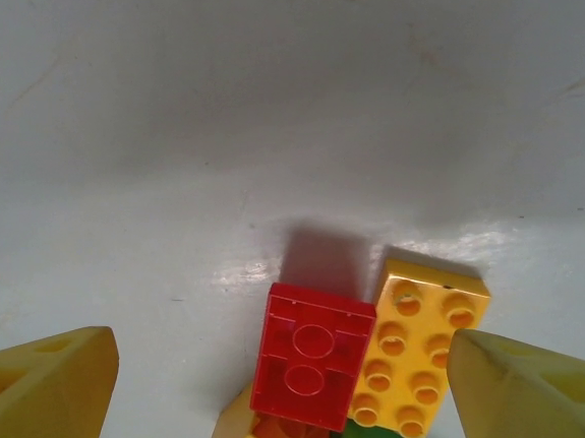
Were the orange-yellow brick at (423, 303) exchanged with an item placed at the very middle of the picture, in which direction, left or right, would the item be carried?
right
To slide the orange-yellow brick at (423, 303) horizontally in the image until it touches the red lego at (316, 332), which way does the orange-yellow brick at (423, 303) move, left or right?
left
